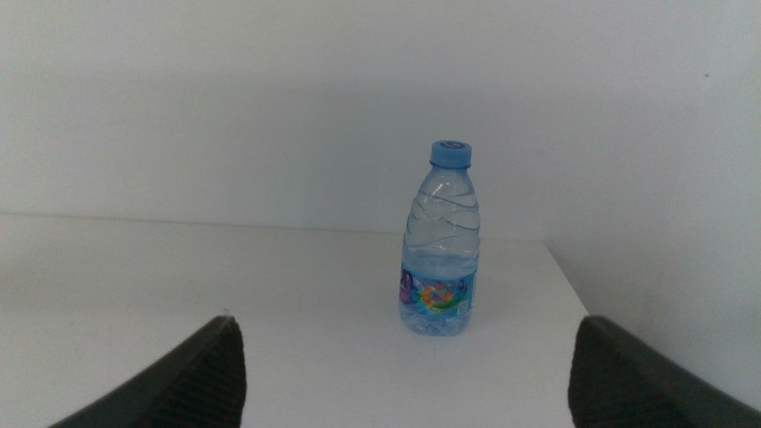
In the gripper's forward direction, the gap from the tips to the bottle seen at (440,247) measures 30.1 centimetres.
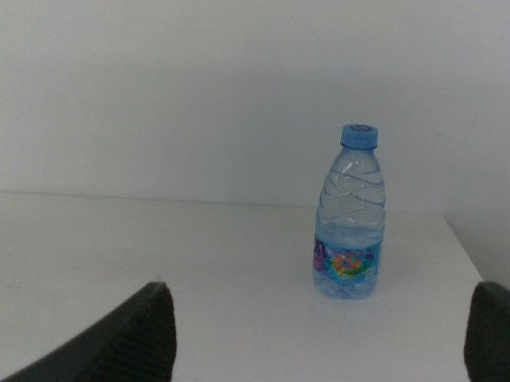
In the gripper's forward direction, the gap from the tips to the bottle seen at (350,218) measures 30.1 centimetres.
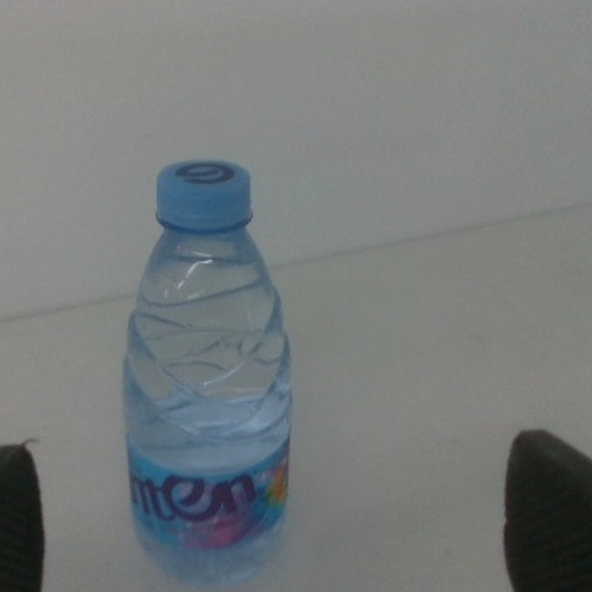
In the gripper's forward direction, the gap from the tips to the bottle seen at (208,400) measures 12.1 centimetres.
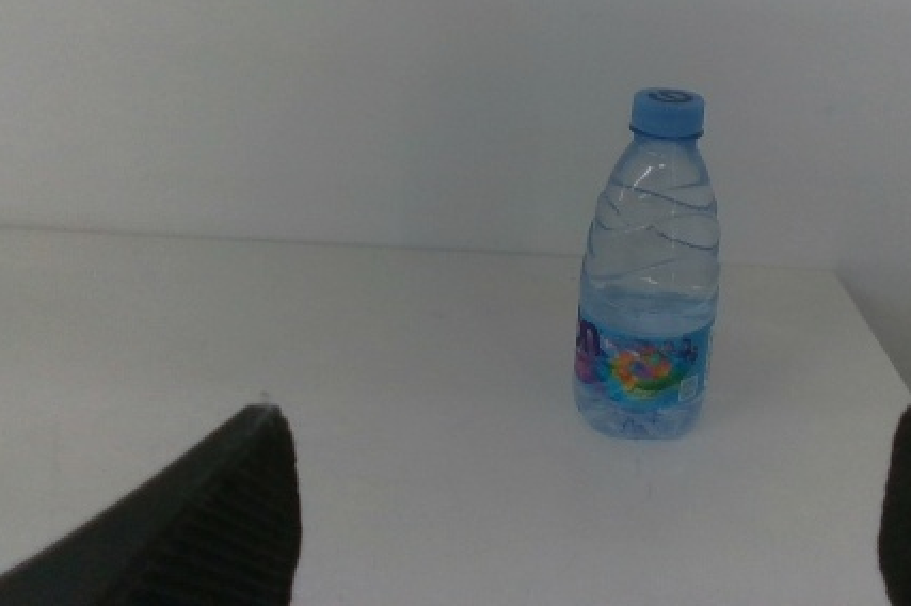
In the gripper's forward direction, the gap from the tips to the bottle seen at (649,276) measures 30.1 centimetres.
